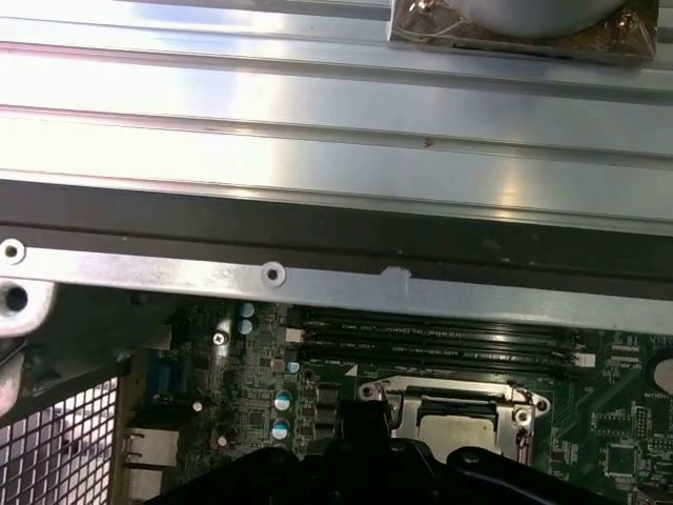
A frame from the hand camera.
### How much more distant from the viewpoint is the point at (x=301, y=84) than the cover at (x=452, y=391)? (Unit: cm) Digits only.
3.6

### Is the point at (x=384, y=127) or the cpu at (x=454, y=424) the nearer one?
cpu at (x=454, y=424)

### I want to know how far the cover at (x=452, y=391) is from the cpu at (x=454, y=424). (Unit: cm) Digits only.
1.6

